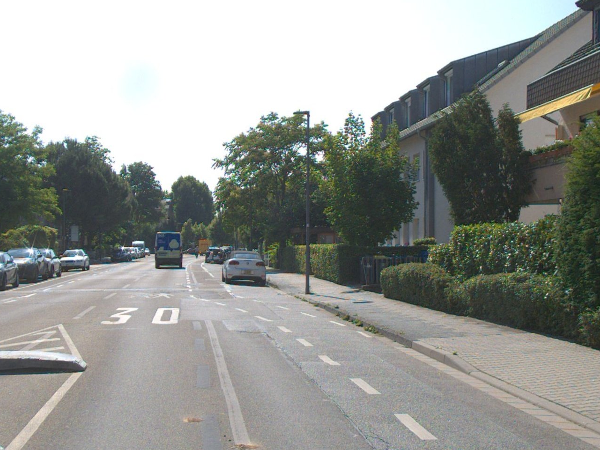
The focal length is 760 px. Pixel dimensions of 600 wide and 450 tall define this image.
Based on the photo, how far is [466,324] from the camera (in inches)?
597

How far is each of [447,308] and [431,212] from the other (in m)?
17.0

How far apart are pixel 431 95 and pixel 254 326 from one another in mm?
25146

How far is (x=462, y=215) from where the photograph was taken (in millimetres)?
23767

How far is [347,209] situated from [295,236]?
17.9 metres

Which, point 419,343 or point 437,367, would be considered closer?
point 437,367

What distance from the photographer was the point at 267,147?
5104cm

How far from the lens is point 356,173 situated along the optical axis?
30.9 metres

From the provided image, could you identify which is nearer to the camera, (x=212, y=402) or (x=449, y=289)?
(x=212, y=402)

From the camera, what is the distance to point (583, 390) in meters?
8.61

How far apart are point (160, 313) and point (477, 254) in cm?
773

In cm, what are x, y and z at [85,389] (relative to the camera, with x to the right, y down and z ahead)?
(-243, 177, 846)

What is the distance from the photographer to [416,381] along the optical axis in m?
9.41

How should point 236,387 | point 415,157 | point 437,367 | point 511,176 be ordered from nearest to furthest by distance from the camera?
point 236,387 < point 437,367 < point 511,176 < point 415,157

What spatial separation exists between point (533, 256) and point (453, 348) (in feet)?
13.1

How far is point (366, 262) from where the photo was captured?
2951cm

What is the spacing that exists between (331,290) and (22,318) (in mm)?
13165

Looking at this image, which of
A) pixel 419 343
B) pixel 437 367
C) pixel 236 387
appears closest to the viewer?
pixel 236 387

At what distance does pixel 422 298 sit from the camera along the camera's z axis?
19.5 metres

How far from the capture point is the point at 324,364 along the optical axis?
1071 cm

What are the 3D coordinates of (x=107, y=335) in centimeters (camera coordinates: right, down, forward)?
(-356, 195, 1389)

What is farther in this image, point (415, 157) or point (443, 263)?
point (415, 157)

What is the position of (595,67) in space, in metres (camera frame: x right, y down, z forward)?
(7.96, -4.06, 20.73)
